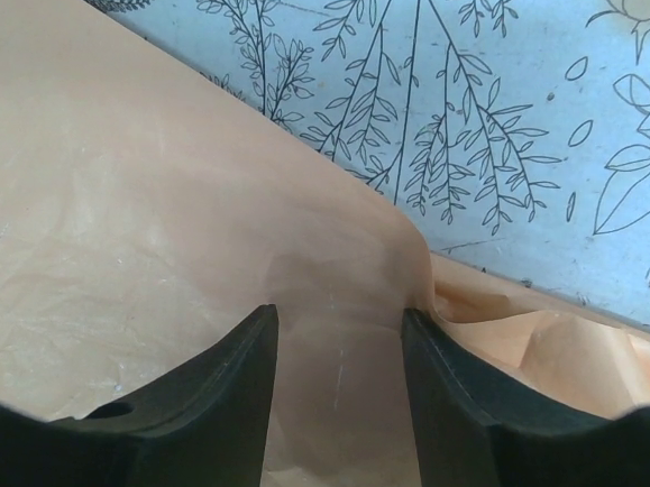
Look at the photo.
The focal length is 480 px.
Query: Is the spot at pixel (538, 7) less than 0.27m out from the lens?
Result: Yes
Query: Is the paper at (97, 205) less than 0.08m out from the lens?
Result: No
Query: Is the spot at pixel (31, 376) less than 0.31m out from the lens?
Result: Yes
Query: Is the spot at pixel (414, 265) less than 0.3m out from the lens?
Result: Yes
Query: Is the spot at pixel (516, 16) less than 0.09m out from the lens?
Result: No
Query: Is the spot at pixel (74, 222) less than 0.1m out from the lens?
Result: No
Query: Guess how far the spot at pixel (543, 365) is from the lens.
Result: 0.134m
